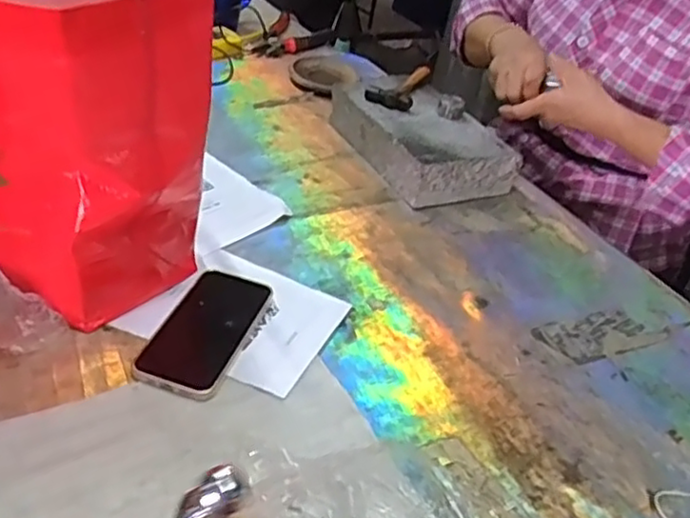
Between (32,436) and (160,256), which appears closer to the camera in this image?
(32,436)

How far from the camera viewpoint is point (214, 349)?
56.2 centimetres

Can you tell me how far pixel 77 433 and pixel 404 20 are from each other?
225.7 cm

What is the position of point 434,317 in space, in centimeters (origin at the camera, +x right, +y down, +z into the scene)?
(8.7, 5.7, 65.4)

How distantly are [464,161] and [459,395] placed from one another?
322mm

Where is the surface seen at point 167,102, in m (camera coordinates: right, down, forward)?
(-0.132, -0.116, 0.493)

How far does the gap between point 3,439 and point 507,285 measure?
49.8 centimetres

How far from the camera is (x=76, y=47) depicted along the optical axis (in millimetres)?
408

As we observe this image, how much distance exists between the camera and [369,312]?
2.113 ft

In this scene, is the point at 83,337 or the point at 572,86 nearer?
the point at 83,337

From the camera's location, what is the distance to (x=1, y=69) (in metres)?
0.419

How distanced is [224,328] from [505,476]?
0.262 metres

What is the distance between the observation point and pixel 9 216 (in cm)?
53.2

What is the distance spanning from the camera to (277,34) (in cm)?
113.9

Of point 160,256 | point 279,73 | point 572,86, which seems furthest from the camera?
point 279,73

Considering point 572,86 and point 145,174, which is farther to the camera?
point 572,86

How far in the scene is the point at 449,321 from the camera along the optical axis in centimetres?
65.3

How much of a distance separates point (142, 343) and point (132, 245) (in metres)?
0.084

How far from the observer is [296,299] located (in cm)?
63.2

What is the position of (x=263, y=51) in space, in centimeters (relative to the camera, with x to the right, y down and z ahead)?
(-13.6, -34.3, 110.3)

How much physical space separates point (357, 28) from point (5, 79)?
205.2 centimetres

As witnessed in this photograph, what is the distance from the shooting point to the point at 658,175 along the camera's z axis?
2.453 feet

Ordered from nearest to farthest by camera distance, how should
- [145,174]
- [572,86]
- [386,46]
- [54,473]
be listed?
[54,473], [145,174], [572,86], [386,46]
